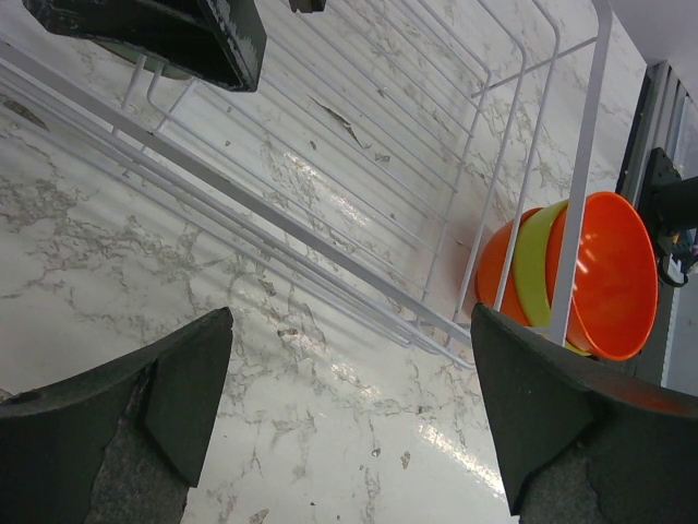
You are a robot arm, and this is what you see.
The point at <503, 126>: how much farther than the point at <408, 229>?
=> Approximately 9.0 centimetres.
What's the camera's distance to the point at <681, 188>?
=> Approximately 51.9 centimetres.
camera to the point at <459, 504> distance pls
=> Approximately 30.7 centimetres.
